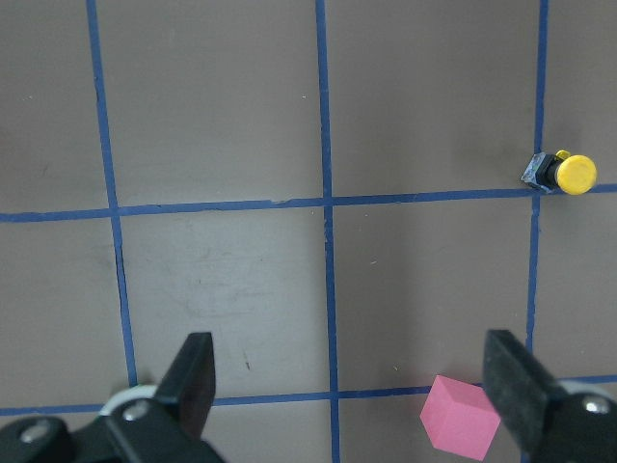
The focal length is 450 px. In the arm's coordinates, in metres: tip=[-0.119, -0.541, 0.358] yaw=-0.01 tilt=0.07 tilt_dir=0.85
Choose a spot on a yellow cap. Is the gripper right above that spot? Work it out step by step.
Yellow cap: pixel (576, 173)
Spot straight below the gripper: (318, 217)
Error right in the picture ≈ 0.249 m
Error up in the picture ≈ 0.047 m
Picture right, in the arm's axes = (cos(yaw), sin(yaw)) = (cos(-0.01), sin(-0.01)) = (1.000, -0.010)
Picture up, in the arm's axes = (-sin(yaw), cos(yaw)) = (0.010, 1.000)
Move = error right × picture right + error up × picture up = 0.249 × (1.000, -0.010) + 0.047 × (0.010, 1.000) = (0.249, 0.045) m
Target = tip + move = (-0.119, -0.541) + (0.249, 0.045) = (0.130, -0.496) m
Length of the move = √(0.249² + 0.045²) = 0.253 m
Lined up (within 0.02 m)? 0.253 ≥ 0.02, so no
